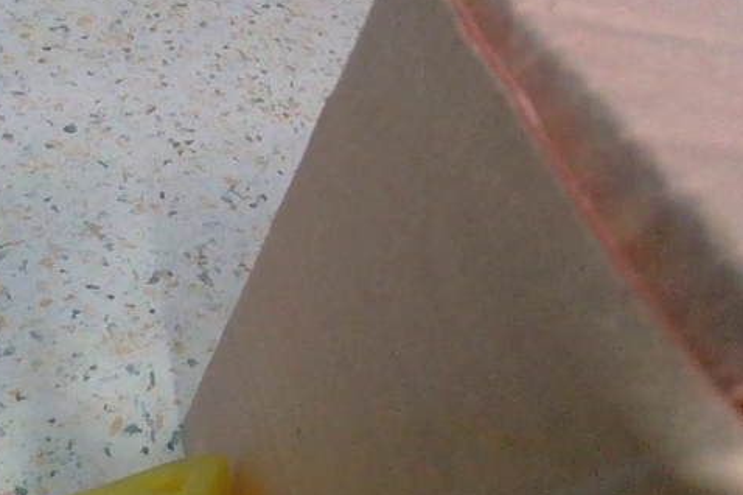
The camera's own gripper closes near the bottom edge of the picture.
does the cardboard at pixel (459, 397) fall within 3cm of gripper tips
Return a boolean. false
